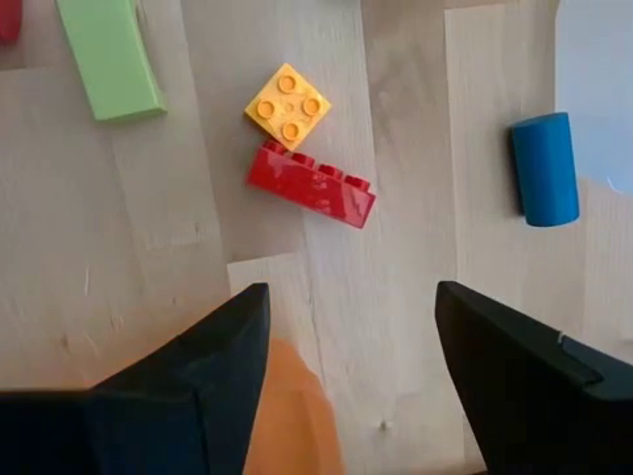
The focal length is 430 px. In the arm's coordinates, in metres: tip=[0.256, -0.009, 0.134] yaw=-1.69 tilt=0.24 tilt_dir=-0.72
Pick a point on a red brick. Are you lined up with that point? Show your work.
Red brick: pixel (313, 186)
Where the gripper would land: (299, 230)
Error right in the image ≈ 0.004 m
Error up in the image ≈ 0.026 m
Image right, in the arm's axes = (cos(yaw), sin(yaw)) = (cos(-1.69), sin(-1.69)) = (-0.119, -0.993)
Image up, in the arm's axes = (-sin(yaw), cos(yaw)) = (0.993, -0.119)
Move = error right × image right + error up × image up = 0.004 × (-0.119, -0.993) + 0.026 × (0.993, -0.119) = (0.025, -0.007) m
Target = tip + move = (0.256, -0.009) + (0.025, -0.007) = (0.281, -0.016) m
Distance to move = √(0.025² + (-0.007)²) = 0.026 m
Lined up (within 0.02 m)? 0.026 ≥ 0.02, so no
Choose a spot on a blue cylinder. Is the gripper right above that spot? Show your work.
Blue cylinder: pixel (546, 168)
Where the gripper would land: (299, 230)
Error right in the image ≈ 0.138 m
Error up in the image ≈ 0.036 m
Image right, in the arm's axes = (cos(yaw), sin(yaw)) = (cos(-1.69), sin(-1.69)) = (-0.119, -0.993)
Image up, in the arm's axes = (-sin(yaw), cos(yaw)) = (0.993, -0.119)
Move = error right × image right + error up × image up = 0.138 × (-0.119, -0.993) + 0.036 × (0.993, -0.119) = (0.019, -0.141) m
Target = tip + move = (0.256, -0.009) + (0.019, -0.141) = (0.275, -0.150) m
Distance to move = √(0.019² + (-0.141)²) = 0.142 m
Lined up (within 0.02 m)? 0.142 ≥ 0.02, so no
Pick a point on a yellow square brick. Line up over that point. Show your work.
Yellow square brick: pixel (290, 103)
Where the gripper would land: (299, 230)
Error right in the image ≈ -0.007 m
Error up in the image ≈ 0.067 m
Image right, in the arm's axes = (cos(yaw), sin(yaw)) = (cos(-1.69), sin(-1.69)) = (-0.119, -0.993)
Image up, in the arm's axes = (-sin(yaw), cos(yaw)) = (0.993, -0.119)
Move = error right × image right + error up × image up = -0.007 × (-0.119, -0.993) + 0.067 × (0.993, -0.119) = (0.067, -0.001) m
Target = tip + move = (0.256, -0.009) + (0.067, -0.001) = (0.323, -0.010) m
Distance to move = √(0.067² + (-0.001)²) = 0.067 m
Lined up to begin with (within 0.02 m)? 0.067 ≥ 0.02, so no
